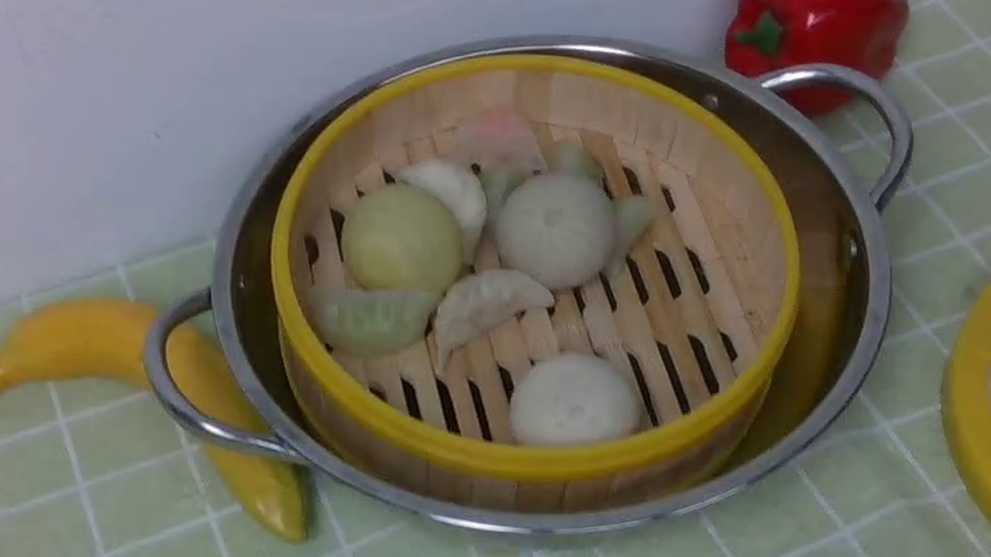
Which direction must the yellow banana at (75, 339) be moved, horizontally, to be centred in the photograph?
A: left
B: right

B

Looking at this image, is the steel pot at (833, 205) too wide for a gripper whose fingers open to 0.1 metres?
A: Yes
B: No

A

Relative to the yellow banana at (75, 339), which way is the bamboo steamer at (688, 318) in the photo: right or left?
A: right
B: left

A

